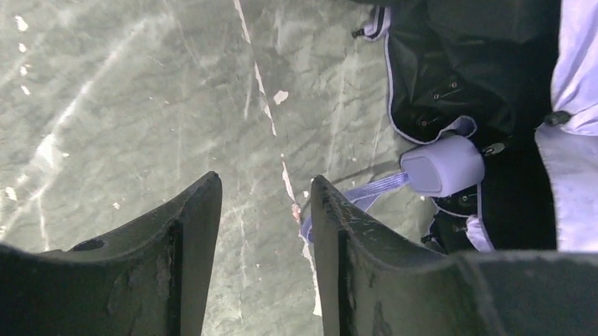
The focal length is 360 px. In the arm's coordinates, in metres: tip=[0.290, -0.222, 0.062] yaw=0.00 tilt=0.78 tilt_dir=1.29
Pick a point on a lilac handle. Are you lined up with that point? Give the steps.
Lilac handle: at (442, 165)
Spot straight below the gripper: (243, 153)
Gap right in the picture ≈ 0.093 m
Gap up in the picture ≈ 0.000 m
Picture right, in the arm's axes = (cos(yaw), sin(yaw)) = (cos(0.00), sin(0.00)) = (1.000, 0.000)
Picture up, in the arm's axes = (-sin(yaw), cos(yaw)) = (0.000, 1.000)
Move = gap right · picture right + gap up · picture up = 0.093 · (1.000, 0.000) + 0.000 · (0.000, 1.000) = (0.093, 0.000) m
Goal = tip + move = (0.290, -0.222) + (0.093, 0.000) = (0.383, -0.222) m
Distance to move = √(0.093² + 0.000²) = 0.093 m
Lined up (within 0.02 m)? 0.093 ≥ 0.02, so no
